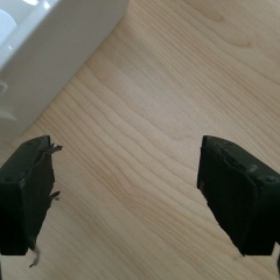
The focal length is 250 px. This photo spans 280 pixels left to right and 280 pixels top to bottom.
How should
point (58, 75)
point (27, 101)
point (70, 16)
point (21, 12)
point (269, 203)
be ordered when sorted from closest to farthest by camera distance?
point (269, 203)
point (70, 16)
point (27, 101)
point (58, 75)
point (21, 12)

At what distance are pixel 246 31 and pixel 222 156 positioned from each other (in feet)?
0.62

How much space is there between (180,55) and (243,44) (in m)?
0.06

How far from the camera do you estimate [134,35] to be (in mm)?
221

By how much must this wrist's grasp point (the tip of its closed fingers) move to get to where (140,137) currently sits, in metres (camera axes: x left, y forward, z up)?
(-0.006, 0.108, 0.009)

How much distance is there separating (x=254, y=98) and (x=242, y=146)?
0.04m

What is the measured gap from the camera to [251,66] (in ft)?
0.78

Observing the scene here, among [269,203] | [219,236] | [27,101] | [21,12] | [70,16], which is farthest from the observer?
[219,236]

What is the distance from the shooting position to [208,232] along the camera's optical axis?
0.23 metres

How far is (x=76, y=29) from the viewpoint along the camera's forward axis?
0.14 meters

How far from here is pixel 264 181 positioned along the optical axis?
7.2 centimetres

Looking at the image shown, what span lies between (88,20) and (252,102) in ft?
0.53

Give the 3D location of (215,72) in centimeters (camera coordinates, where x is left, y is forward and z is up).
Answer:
(-6.4, 23.1, 5.9)

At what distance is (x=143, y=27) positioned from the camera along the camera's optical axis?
0.22 metres

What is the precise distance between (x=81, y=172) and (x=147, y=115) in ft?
0.25

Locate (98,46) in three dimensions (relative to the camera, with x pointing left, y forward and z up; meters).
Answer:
(0.035, 0.210, 0.079)

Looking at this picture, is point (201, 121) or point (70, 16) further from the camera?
point (201, 121)

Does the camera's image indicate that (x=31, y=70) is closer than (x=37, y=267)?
Yes

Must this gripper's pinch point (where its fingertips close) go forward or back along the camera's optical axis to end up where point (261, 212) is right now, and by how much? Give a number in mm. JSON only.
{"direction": "back", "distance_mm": 39}

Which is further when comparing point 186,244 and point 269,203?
point 186,244

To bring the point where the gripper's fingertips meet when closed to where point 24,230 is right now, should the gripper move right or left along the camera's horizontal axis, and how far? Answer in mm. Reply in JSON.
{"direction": "left", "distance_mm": 26}

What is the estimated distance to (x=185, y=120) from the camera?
0.23m

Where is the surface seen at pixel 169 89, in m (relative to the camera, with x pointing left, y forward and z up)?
(-0.025, 0.225, 0.044)

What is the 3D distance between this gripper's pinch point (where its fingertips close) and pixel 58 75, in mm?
95

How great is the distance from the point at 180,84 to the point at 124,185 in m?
0.10

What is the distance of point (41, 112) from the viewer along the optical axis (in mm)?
202

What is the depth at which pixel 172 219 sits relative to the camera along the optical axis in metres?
0.23
